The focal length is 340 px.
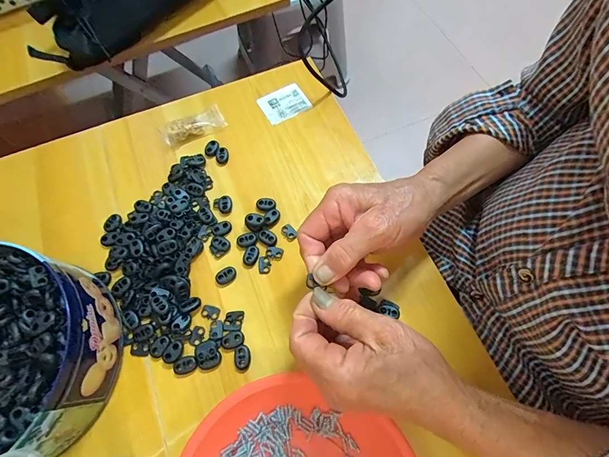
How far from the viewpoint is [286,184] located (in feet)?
1.28

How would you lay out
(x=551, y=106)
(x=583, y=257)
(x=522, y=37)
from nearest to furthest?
1. (x=583, y=257)
2. (x=551, y=106)
3. (x=522, y=37)

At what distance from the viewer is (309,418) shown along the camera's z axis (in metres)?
0.29

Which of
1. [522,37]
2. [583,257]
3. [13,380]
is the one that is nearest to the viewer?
[583,257]

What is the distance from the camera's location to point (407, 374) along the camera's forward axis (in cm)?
21.5

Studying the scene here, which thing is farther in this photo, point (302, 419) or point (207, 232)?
point (207, 232)

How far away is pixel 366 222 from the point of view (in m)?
0.26

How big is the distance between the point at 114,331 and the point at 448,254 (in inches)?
13.61

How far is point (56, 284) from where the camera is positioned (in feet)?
0.93

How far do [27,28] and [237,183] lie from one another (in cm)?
51.1

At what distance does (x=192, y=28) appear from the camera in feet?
1.70

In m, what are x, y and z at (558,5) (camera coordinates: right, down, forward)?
(0.893, -0.783, 1.191)

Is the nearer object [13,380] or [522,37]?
[13,380]

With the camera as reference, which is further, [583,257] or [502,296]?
[502,296]

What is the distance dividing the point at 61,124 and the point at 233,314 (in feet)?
4.06

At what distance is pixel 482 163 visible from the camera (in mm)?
312

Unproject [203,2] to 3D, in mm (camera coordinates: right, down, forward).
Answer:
(-155, -347, 521)

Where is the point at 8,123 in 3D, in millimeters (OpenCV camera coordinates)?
(-923, -328, 1057)

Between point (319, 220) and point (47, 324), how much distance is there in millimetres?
231

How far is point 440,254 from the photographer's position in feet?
1.24

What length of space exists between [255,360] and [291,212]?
15.7 cm

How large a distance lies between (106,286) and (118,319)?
0.145 ft

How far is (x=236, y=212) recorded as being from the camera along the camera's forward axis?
0.38 meters
